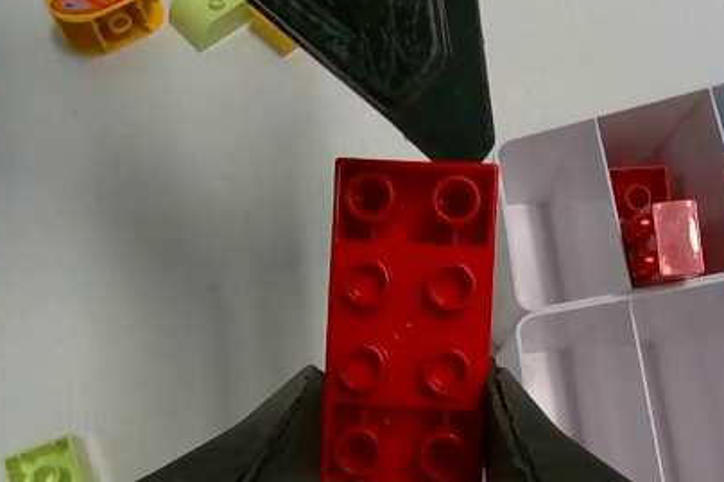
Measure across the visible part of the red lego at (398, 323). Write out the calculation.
Actual size ≈ 3.0 cm
Endpoints: (328, 320), (489, 328)
Size in the image = √((489 - 328)² + (328 - 320)²) = 161 px
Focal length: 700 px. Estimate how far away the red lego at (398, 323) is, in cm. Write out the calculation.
Distance from the camera = focal length × actual size / size in the image = 700 × 3.0 / 161 = 13.0 cm
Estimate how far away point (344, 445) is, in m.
0.133
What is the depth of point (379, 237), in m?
0.134
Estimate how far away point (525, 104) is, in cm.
45.6
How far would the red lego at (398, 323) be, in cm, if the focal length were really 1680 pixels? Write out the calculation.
Distance from the camera = focal length × actual size / size in the image = 1680 × 3.0 / 161 = 31.3 cm
